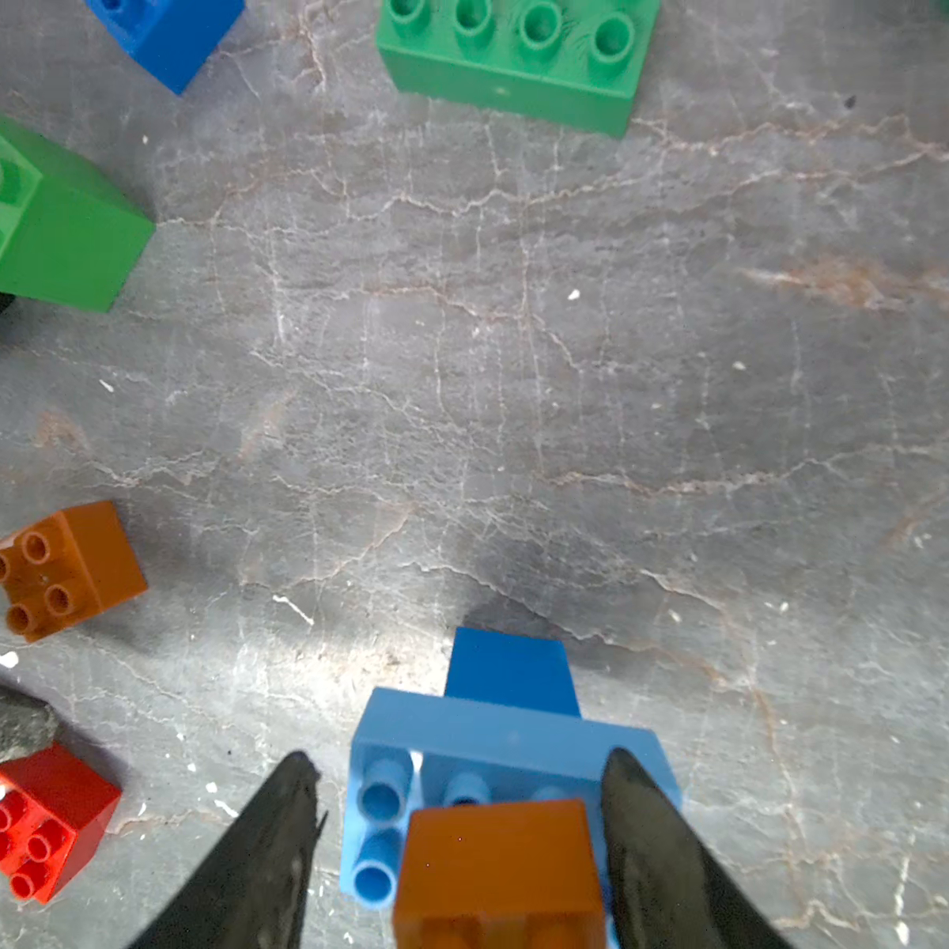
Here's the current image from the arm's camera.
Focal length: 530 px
How far are the tips of the gripper jaws from the light blue brick at column 497, row 753, in centimeters?
=> 1.2 cm
In which lateral direction, left or right, does the orange brick at column 65, row 568 sit relative to the gripper?
=> left
Determine the axial distance between the fingertips and the orange brick at column 65, row 568. I need it in centimeters.
=> 6.9 cm
